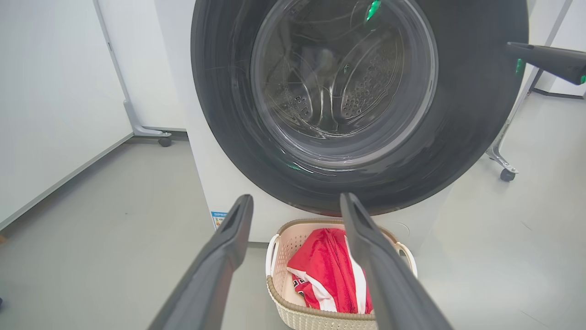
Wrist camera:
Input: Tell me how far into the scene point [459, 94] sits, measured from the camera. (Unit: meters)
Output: 0.33 m
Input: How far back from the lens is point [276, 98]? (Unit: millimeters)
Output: 448 mm
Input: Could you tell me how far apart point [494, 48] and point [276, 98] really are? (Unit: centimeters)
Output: 34 cm
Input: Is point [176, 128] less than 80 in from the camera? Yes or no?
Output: yes
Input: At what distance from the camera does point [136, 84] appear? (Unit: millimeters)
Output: 989 mm
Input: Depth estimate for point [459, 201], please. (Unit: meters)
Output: 0.96 m
